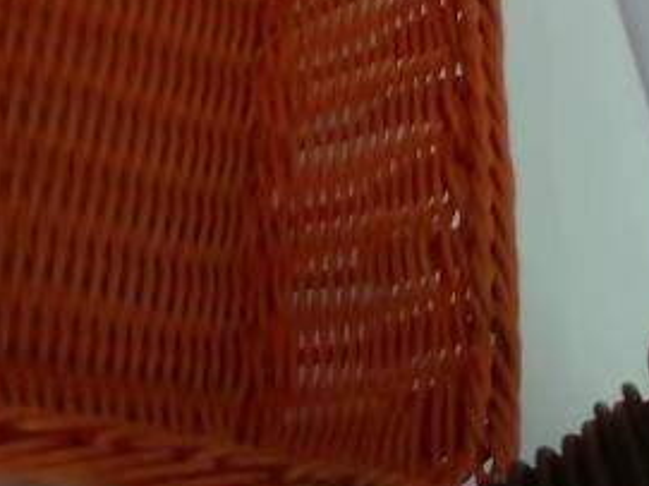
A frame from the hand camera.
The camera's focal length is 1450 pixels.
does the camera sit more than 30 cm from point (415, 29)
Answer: Yes.
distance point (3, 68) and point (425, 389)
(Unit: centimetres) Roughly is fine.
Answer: Straight line: 15 cm.
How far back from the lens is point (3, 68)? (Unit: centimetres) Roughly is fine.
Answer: Somewhere near 42 cm.
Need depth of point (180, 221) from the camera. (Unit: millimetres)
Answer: 441 mm, roughly.
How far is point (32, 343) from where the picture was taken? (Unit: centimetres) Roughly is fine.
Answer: Point (32, 343) sits about 41 cm away.
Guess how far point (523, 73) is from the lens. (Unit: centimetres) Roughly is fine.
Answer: Estimated at 56 cm.
